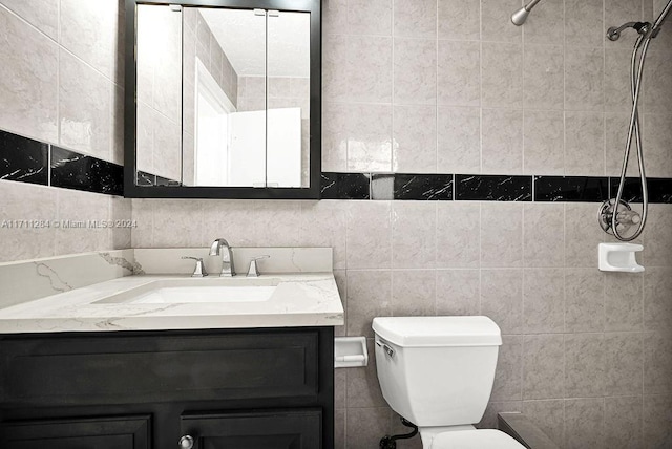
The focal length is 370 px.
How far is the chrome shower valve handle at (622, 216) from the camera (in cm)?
170.1
